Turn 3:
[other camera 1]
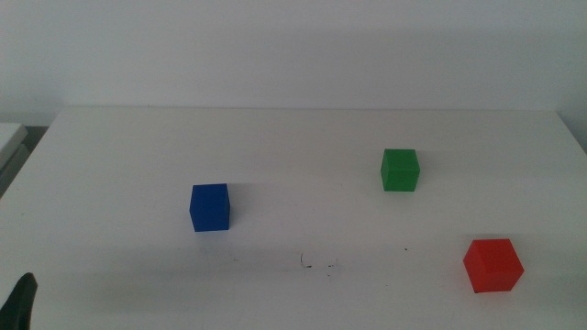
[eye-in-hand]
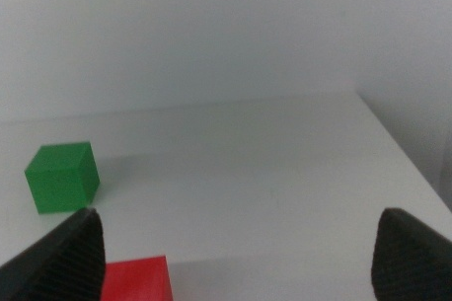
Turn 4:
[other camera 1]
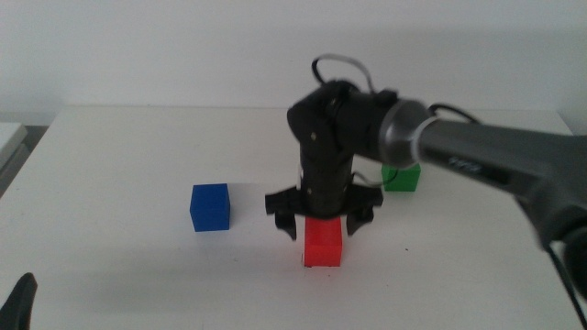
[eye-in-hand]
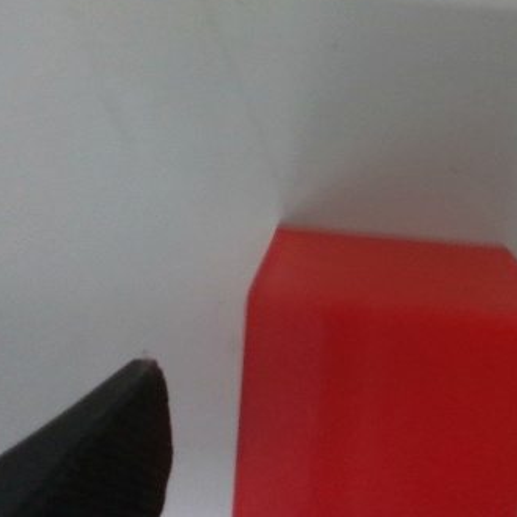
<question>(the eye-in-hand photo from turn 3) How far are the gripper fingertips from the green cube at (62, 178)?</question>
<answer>34.3 cm</answer>
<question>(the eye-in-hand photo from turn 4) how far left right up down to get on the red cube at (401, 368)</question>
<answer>right 0.4 cm, up 1.2 cm</answer>
